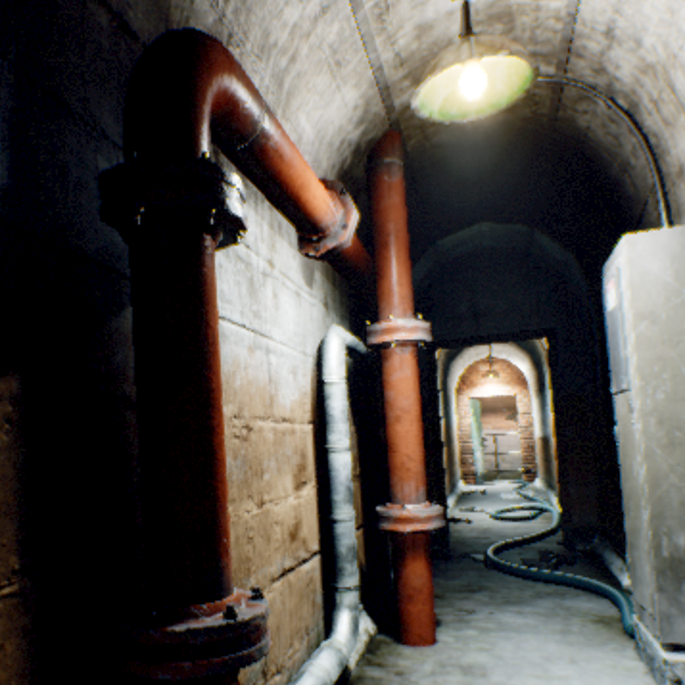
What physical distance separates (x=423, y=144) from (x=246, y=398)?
2598 millimetres

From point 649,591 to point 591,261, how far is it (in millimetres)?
3124

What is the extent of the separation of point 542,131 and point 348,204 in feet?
5.64

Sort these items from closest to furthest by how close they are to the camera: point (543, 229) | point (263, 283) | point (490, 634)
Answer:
point (263, 283), point (490, 634), point (543, 229)

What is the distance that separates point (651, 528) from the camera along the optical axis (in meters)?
2.78

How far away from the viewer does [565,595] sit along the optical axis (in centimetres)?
442

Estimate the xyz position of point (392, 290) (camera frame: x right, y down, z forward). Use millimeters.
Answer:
(255, -269, 3661)

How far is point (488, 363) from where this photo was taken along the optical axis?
1562 cm

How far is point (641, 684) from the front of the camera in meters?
2.82

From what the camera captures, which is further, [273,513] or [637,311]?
[637,311]

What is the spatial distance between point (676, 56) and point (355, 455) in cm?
247

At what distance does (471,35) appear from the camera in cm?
278

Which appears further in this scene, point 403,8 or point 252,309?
point 403,8

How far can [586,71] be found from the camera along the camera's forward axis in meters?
3.42

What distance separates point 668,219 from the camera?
3256mm

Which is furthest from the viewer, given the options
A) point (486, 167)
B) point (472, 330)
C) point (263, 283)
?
point (472, 330)

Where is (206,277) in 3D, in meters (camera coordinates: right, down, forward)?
(-0.34, -0.15, 1.51)

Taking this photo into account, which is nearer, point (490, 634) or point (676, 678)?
point (676, 678)

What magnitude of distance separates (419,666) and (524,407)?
42.0ft

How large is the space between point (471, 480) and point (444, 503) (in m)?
9.06

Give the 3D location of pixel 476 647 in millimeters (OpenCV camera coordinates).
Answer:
(720, 1679, 3317)

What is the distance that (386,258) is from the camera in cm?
369

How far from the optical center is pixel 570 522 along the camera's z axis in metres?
6.28
